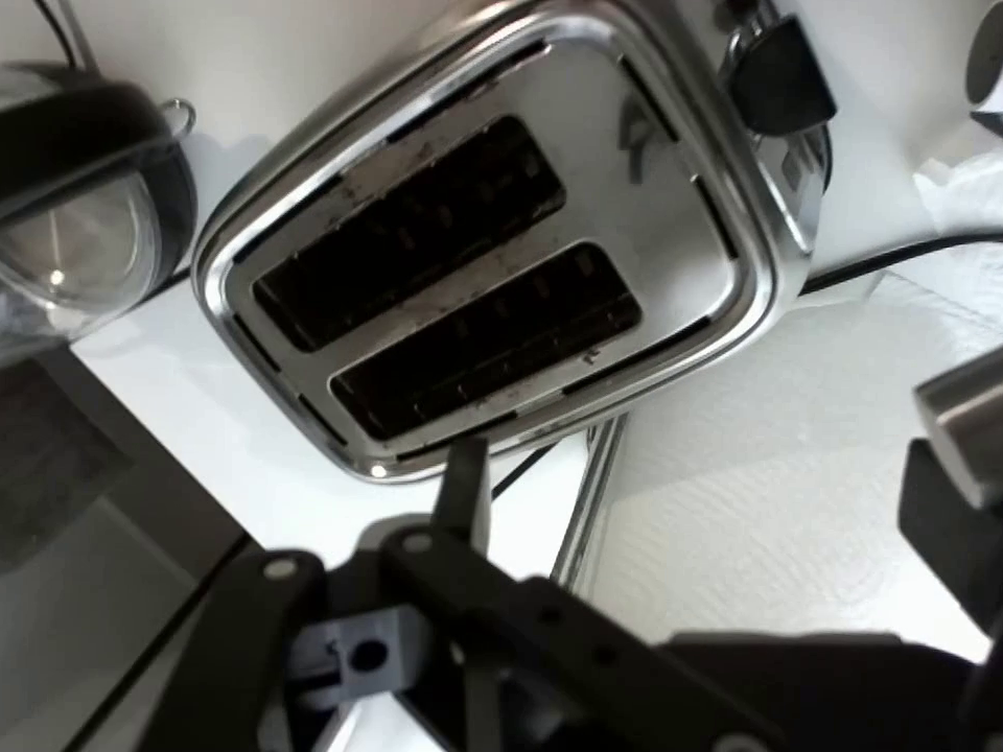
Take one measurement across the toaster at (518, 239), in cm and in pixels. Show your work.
Real size ≈ 14.6 cm
Endpoints: (385, 61), (637, 397)
Apparent size = √((637 − 385)² + (397 − 61)²) = 420 px
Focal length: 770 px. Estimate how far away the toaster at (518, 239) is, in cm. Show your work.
Distance = focal length × real size / apparent size = 770 × 14.6 / 420 = 26.8 cm
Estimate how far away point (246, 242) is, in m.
0.291
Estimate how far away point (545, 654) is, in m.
0.085
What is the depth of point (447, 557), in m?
0.112
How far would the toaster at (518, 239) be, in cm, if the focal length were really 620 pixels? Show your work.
Distance = focal length × real size / apparent size = 620 × 14.6 / 420 = 21.6 cm
